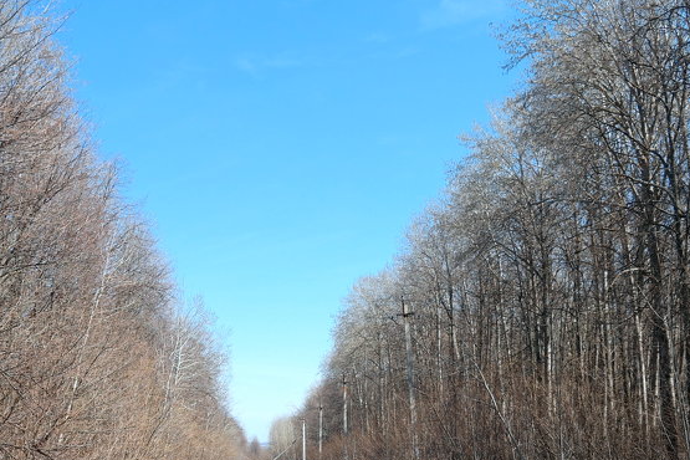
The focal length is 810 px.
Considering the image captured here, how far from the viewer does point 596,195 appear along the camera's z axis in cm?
2294

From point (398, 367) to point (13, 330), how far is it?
39450 mm

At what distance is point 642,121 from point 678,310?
4.83m

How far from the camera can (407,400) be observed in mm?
40003

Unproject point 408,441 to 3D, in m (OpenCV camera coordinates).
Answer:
(2.51, 8.59, 33.11)

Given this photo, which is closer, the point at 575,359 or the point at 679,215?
the point at 679,215

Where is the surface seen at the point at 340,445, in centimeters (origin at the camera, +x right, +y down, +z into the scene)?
(-34, 1452, 5431)

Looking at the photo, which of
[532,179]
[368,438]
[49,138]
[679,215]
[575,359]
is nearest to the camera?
[679,215]

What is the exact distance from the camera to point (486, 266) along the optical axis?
3421 cm

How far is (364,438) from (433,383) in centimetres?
1660

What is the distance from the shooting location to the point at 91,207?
20.9m

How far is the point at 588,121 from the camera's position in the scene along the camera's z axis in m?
22.4

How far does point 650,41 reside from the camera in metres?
17.4

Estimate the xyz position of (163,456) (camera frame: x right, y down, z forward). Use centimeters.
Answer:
(-591, 744, 2556)

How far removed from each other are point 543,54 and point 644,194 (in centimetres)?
485

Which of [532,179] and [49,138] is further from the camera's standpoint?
[532,179]

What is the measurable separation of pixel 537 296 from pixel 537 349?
213 centimetres

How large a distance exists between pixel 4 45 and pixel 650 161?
51.7ft

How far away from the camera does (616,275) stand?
1671cm

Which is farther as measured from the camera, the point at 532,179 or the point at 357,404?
the point at 357,404

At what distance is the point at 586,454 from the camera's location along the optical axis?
1847 centimetres

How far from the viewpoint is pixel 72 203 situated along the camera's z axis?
776 inches

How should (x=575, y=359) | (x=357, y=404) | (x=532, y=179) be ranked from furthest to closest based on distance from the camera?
(x=357, y=404) > (x=532, y=179) > (x=575, y=359)
